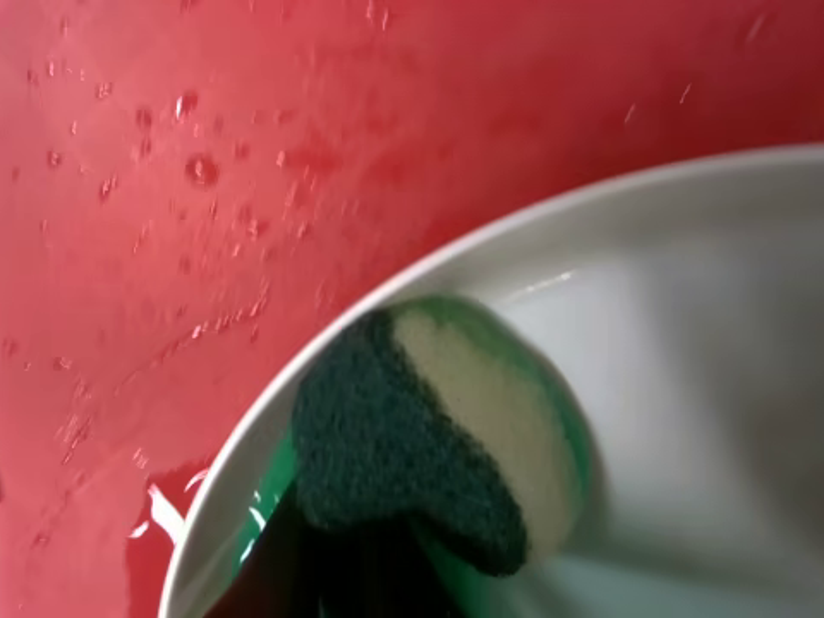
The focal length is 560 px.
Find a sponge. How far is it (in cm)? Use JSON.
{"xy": [442, 438], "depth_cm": 8.4}
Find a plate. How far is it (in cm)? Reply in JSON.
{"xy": [690, 280], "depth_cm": 8.7}
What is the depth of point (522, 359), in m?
0.090
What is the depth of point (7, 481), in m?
0.117
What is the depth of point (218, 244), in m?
0.102
